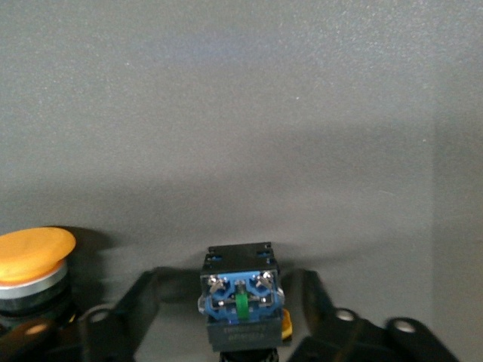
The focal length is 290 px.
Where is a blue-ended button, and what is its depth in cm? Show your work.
Pixel: (242, 302)
Endpoints: (200, 312), (284, 294)
Apparent span = sqrt((284 - 200)^2 + (312 - 294)^2) = 86 px
True span: about 3.8 cm
Depth = focal length * true span / apparent span = 290 * 3.8 / 86 = 12.8 cm
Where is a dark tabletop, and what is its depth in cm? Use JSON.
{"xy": [242, 99], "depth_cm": 13.3}
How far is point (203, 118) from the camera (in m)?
0.135
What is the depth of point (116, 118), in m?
0.134
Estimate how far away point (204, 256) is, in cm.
15.1
